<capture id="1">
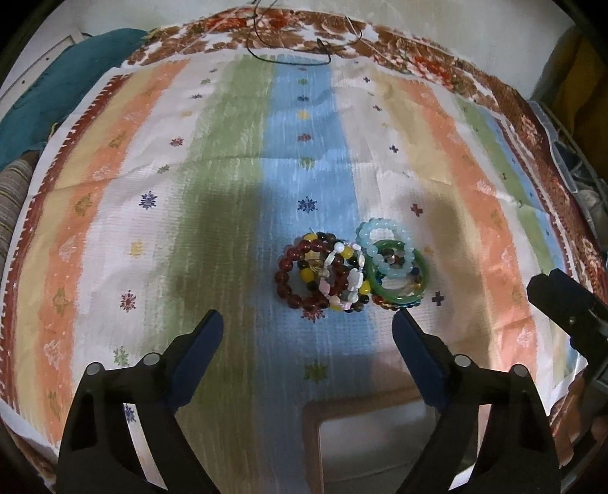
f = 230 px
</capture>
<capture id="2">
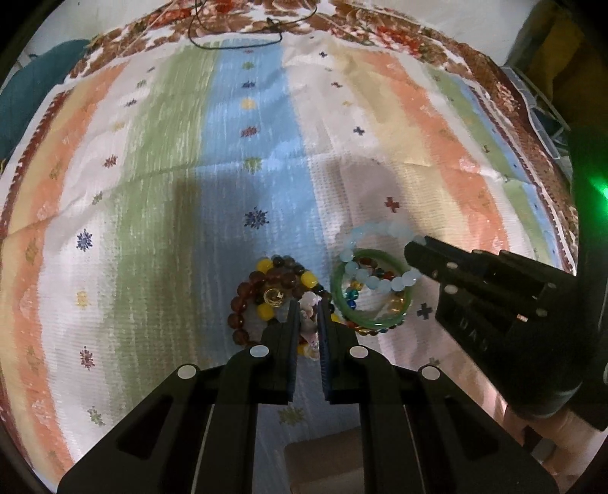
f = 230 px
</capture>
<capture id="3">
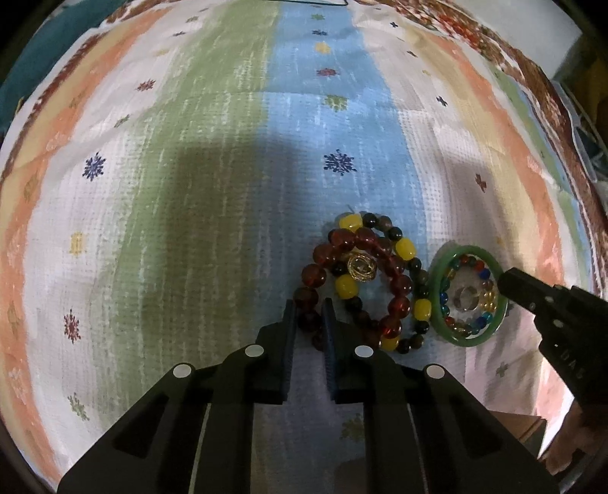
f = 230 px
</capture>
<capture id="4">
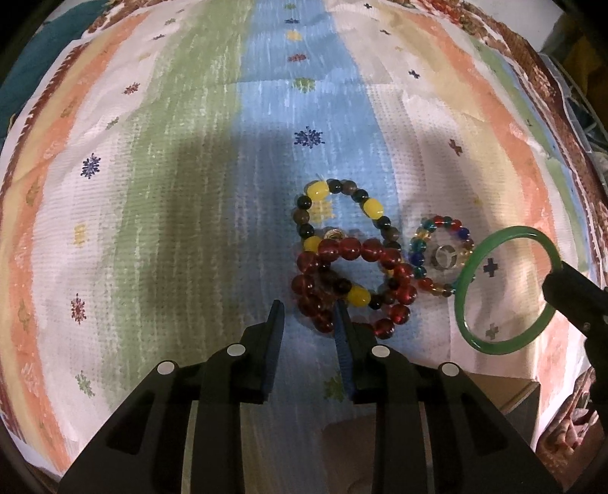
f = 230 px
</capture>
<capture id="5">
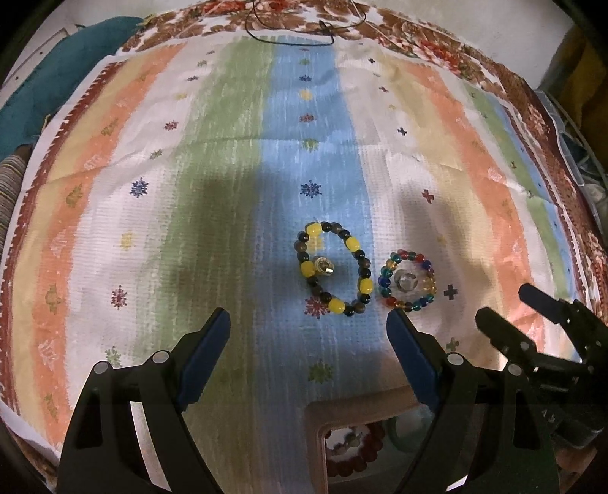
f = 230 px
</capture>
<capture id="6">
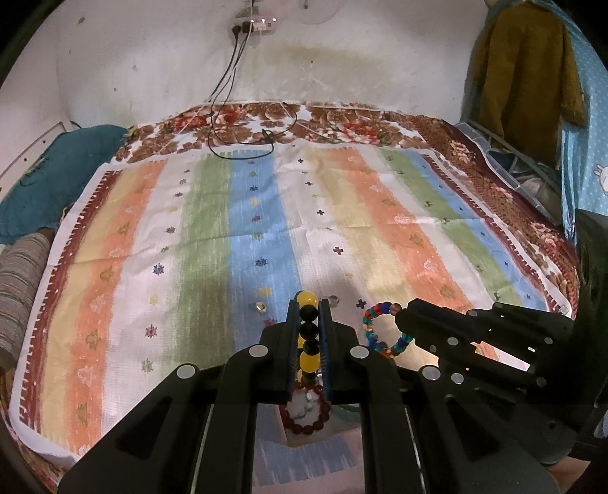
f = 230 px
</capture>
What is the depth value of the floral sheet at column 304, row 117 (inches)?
The camera is 31.9 inches from the floral sheet at column 304, row 117.
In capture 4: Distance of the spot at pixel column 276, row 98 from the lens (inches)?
About 6.3 inches from the camera.
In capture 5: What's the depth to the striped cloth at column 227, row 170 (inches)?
Looks like 8.8 inches.
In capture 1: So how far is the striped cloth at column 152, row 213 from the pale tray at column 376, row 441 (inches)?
13.1 inches
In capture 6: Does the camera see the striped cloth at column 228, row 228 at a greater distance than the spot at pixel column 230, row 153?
no
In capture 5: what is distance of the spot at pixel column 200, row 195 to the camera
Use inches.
About 8.3 inches from the camera.
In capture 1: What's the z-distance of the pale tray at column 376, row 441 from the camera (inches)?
The camera is 6.3 inches from the pale tray at column 376, row 441.
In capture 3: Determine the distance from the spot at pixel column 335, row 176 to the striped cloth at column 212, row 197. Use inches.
Just about 3.1 inches.
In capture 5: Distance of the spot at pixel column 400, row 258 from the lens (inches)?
Around 8.6 inches.
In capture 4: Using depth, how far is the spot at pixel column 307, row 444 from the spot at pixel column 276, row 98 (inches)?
My estimate is 10.0 inches.
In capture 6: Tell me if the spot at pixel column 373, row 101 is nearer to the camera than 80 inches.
yes
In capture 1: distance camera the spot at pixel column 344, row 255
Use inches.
That's 9.3 inches.
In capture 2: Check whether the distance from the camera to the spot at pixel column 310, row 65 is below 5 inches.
no
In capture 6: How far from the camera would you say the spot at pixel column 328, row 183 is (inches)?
Its depth is about 22.7 inches.
